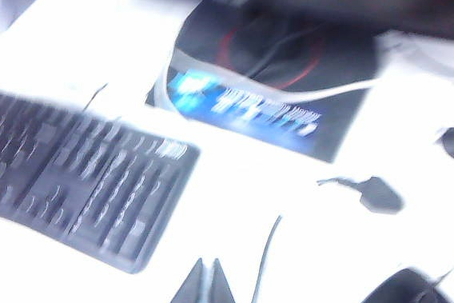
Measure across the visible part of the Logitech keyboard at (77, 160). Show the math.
True size ≈ 14.2 cm
Edge pixels: (54, 238), (91, 115)
Size in the image = √((91 − 54)² + (238 − 115)²) = 128 px
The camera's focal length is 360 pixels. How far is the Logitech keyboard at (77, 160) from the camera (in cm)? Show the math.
Distance = focal length × true size / size in the image = 360 × 14.2 / 128 = 39.9 cm
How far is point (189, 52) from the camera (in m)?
0.478
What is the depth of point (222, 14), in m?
0.506
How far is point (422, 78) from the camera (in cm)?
40.7
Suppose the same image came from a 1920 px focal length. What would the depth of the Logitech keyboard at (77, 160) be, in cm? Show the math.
Distance = focal length × true size / size in the image = 1920 × 14.2 / 128 = 213.0 cm
